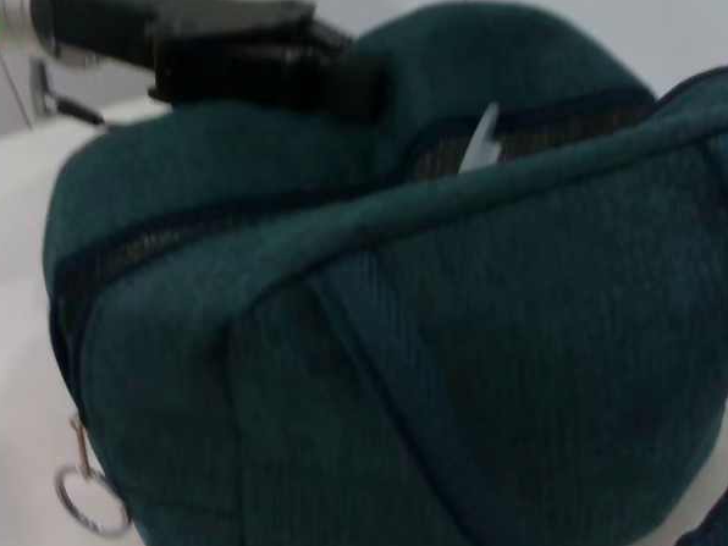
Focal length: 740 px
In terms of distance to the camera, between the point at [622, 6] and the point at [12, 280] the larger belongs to the point at [622, 6].
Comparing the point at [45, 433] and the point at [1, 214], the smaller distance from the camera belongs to the point at [45, 433].
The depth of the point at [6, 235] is 23in.
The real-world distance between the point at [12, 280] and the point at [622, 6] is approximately 21in.
